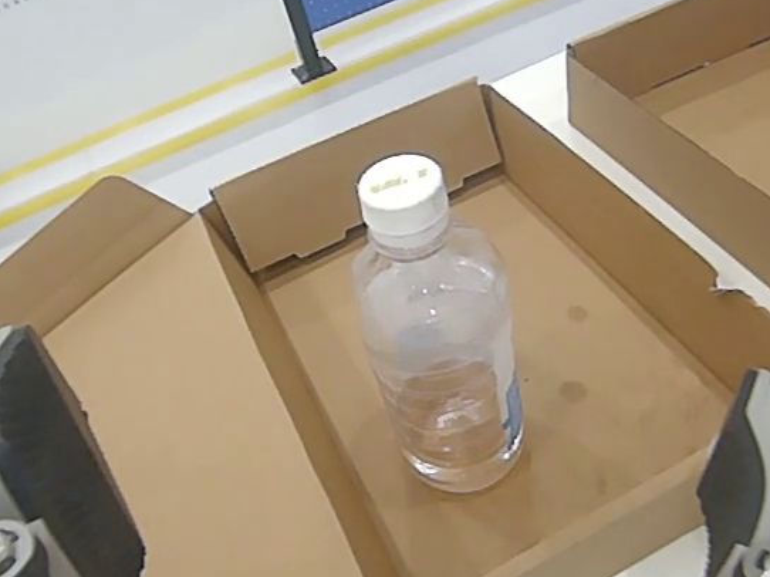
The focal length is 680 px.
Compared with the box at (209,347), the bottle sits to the right in the photo.
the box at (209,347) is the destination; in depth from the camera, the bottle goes farther
